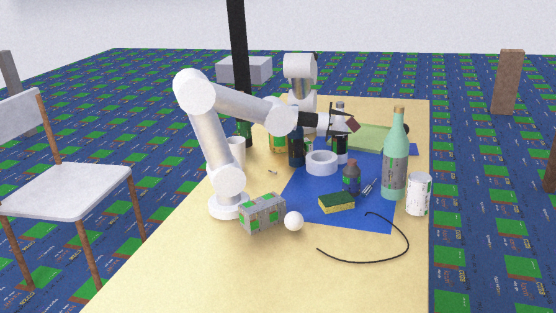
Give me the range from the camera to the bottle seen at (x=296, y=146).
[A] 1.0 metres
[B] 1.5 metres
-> [B] 1.5 metres
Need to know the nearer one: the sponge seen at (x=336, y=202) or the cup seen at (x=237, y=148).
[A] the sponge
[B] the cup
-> [A] the sponge
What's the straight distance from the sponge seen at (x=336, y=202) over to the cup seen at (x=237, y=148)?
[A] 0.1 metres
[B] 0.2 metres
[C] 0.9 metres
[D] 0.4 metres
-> [D] 0.4 metres
